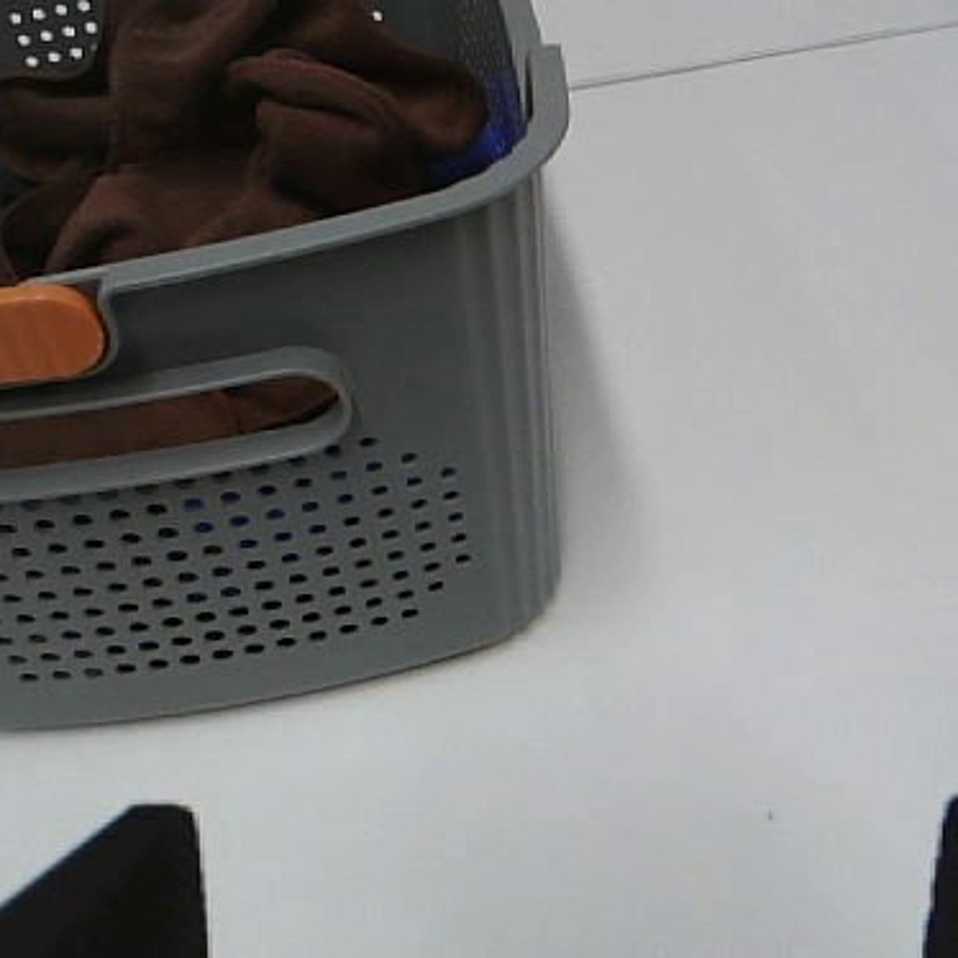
how much left or right till im lined up with the grey perforated basket seen at 213,549
9.8cm to the left.
How far are the pincers' tips from the crumpled brown towel seen at 239,142?
39.8cm.
Along the gripper's pointing direction, how far is the fingertip plane from the grey perforated basket seen at 213,549?
24.4cm.
